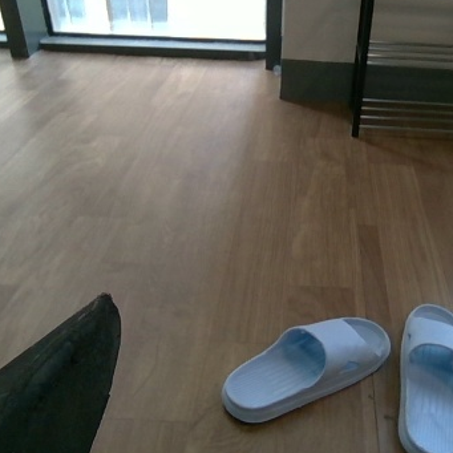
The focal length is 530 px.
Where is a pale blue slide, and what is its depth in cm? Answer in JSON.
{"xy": [316, 360], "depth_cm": 67.7}
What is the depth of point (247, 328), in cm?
75.9
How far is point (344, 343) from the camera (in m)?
0.688
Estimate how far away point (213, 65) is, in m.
1.810
